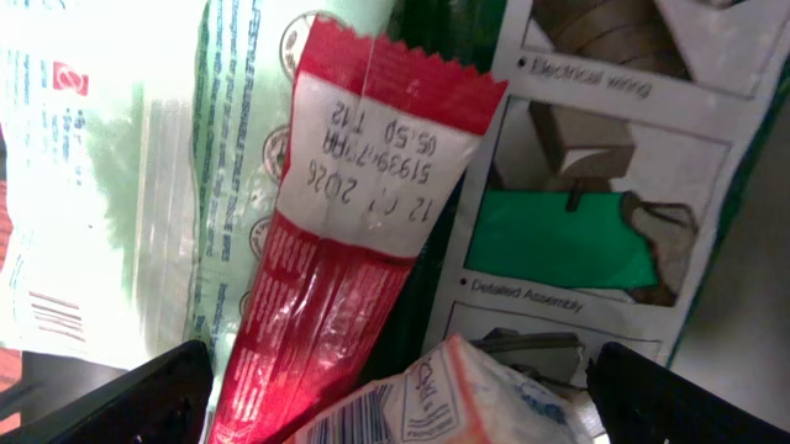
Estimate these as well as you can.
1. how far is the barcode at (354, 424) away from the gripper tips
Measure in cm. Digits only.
1.8
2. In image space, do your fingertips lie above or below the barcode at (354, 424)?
above
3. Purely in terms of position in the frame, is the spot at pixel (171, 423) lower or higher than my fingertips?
lower
